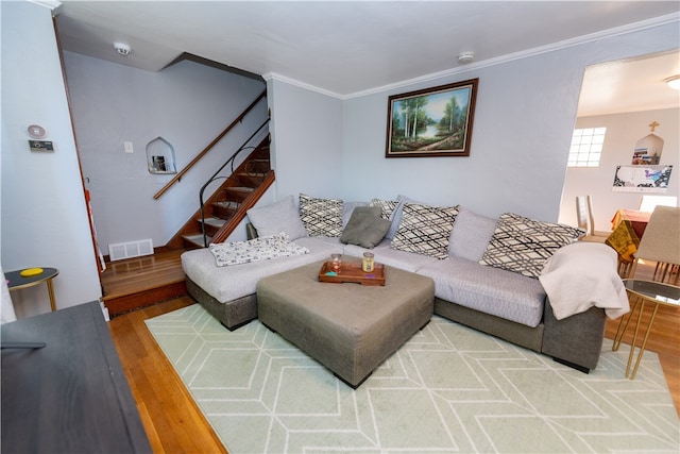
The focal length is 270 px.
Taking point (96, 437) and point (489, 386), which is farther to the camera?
point (489, 386)

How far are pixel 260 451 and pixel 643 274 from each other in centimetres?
469

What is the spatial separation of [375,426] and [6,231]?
8.80 feet

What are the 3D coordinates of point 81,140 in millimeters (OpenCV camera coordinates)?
(-2815, -937, 2943)

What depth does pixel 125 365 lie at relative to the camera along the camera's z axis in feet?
5.82

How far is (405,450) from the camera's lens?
4.08 feet

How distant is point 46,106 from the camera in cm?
191

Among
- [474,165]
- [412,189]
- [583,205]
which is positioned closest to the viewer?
[474,165]

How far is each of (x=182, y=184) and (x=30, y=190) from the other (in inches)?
74.1

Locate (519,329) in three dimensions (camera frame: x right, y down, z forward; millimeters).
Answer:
(1259, 717, 1902)

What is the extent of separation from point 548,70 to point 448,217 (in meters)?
1.52

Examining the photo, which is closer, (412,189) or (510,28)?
(510,28)

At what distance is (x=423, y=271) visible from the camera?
236 centimetres

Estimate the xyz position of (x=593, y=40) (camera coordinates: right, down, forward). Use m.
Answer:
(2.02, -1.48, 2.16)

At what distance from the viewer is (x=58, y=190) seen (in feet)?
6.57

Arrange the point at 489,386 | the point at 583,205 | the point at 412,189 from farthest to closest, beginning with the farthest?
the point at 583,205
the point at 412,189
the point at 489,386

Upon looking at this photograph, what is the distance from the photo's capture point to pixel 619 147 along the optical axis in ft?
16.9

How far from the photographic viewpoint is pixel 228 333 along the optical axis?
2.12 m

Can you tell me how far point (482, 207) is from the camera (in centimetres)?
291

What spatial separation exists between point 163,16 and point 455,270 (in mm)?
2983

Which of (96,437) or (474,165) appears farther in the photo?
(474,165)

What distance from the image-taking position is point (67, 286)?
212 centimetres

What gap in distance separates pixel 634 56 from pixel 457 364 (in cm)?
264
